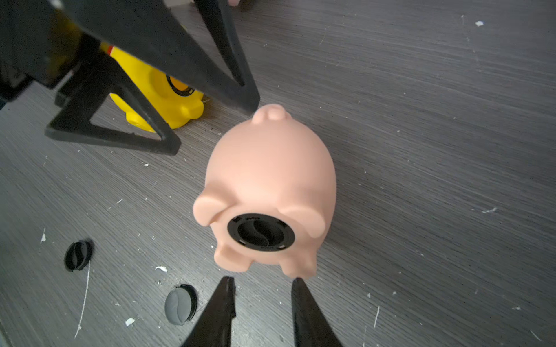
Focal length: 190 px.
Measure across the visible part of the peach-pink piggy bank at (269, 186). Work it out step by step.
True size ≈ 10.0 cm
Endpoints: (245, 270), (290, 115)
Size in the image = √((290 - 245)² + (270 - 115)²) = 161 px
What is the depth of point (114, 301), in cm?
23.2
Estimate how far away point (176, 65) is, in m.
0.072
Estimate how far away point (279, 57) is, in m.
0.282
